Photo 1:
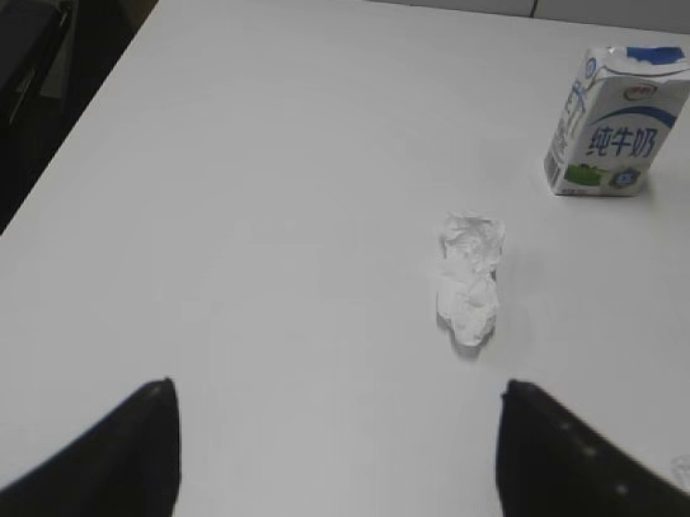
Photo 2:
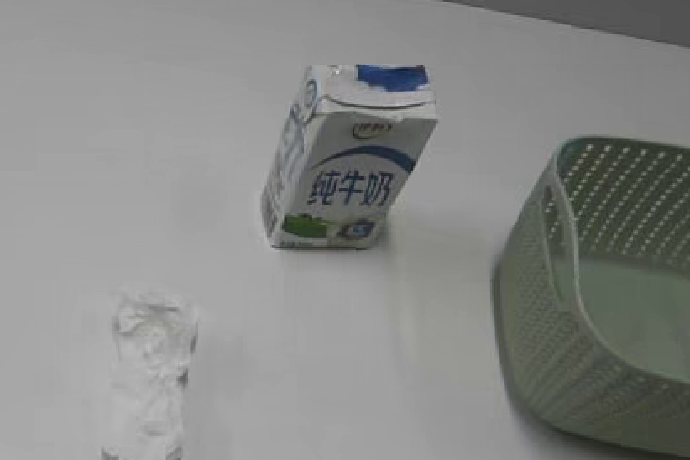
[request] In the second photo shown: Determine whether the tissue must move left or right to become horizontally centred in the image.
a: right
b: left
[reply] a
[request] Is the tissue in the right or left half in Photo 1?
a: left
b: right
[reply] b
